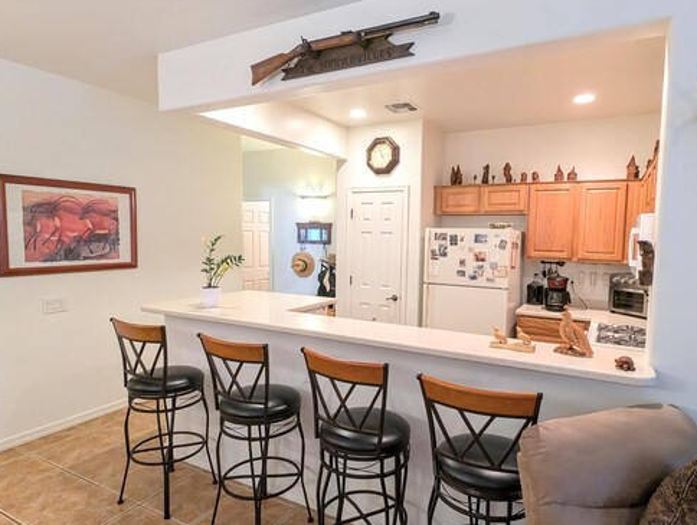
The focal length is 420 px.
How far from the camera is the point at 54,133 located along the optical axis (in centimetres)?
352

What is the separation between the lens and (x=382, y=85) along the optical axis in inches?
129

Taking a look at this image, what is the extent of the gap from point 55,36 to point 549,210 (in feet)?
13.5

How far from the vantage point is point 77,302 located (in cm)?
371

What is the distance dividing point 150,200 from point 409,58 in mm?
3013

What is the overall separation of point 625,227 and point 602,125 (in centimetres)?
106

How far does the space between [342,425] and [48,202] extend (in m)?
3.00

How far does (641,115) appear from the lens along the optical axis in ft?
12.3

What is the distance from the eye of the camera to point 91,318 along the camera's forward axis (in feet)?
12.5

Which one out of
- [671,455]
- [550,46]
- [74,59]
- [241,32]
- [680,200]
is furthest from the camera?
[74,59]

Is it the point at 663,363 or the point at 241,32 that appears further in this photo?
the point at 241,32

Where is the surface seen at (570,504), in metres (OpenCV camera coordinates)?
(0.66, 0.72, 1.20)

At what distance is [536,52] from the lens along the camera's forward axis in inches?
72.3

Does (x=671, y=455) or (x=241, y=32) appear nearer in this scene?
(x=671, y=455)

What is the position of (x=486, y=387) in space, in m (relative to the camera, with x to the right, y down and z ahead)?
(0.64, 0.58, 1.91)

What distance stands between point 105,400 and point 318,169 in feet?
12.8

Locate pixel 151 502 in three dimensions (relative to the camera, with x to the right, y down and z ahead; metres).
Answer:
(-1.16, 1.43, 2.61)

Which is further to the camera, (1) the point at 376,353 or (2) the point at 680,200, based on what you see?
(1) the point at 376,353

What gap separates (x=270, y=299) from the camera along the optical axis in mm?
3372

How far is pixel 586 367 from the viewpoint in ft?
5.31

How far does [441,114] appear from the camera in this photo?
404 centimetres

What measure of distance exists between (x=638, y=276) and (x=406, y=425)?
146 cm

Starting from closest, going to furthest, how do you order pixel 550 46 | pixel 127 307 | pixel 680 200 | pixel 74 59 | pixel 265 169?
1. pixel 680 200
2. pixel 550 46
3. pixel 74 59
4. pixel 127 307
5. pixel 265 169
